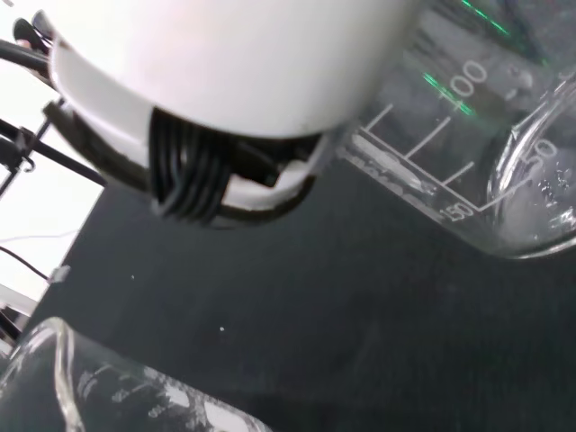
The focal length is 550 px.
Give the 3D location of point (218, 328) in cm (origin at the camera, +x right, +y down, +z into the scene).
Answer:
(-4.0, 6.2, 30.3)

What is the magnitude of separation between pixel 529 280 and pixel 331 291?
0.09 meters

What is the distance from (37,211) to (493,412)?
6.407 ft

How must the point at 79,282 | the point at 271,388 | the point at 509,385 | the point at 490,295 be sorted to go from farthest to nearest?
the point at 79,282 → the point at 271,388 → the point at 490,295 → the point at 509,385

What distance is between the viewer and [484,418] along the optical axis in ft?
0.55

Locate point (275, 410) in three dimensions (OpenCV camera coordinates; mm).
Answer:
(-6, 83, 235)

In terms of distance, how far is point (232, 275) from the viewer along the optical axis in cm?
32.4

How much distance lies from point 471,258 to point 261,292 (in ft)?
0.40

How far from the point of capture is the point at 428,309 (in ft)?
0.68

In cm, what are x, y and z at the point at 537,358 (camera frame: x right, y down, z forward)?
(7.4, 4.3, 16.6)

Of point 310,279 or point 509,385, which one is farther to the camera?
point 310,279

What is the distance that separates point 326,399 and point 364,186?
0.11 meters

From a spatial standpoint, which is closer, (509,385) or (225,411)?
(509,385)

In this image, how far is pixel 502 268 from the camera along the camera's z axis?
193 millimetres

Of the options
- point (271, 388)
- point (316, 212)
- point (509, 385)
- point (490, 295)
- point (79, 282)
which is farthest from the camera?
point (79, 282)

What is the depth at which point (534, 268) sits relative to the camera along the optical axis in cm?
18.4

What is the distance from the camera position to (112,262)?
0.49 metres

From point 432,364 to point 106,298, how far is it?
32.7 cm

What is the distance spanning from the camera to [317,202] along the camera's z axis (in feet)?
0.99

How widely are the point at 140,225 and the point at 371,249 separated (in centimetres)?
29.3

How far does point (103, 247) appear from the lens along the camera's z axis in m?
0.53

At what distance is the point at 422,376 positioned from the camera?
192 millimetres

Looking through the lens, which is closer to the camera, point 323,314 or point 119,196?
point 323,314
